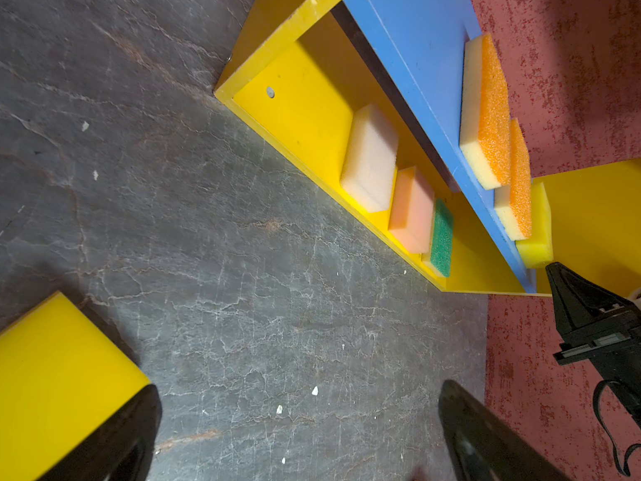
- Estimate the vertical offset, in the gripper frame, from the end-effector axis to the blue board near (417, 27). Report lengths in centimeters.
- 12.2 cm up
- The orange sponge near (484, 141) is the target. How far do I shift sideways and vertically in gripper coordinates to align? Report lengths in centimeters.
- 14.9 cm to the right, 5.2 cm up
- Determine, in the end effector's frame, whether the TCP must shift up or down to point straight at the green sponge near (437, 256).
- Down
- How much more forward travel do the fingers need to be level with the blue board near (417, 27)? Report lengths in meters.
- 0.169 m
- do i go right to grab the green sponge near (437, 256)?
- Yes
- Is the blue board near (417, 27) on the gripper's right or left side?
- Right
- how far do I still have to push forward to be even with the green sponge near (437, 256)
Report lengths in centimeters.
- 34.0 cm
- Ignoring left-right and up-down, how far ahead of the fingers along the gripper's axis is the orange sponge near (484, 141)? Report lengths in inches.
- 6.6 in
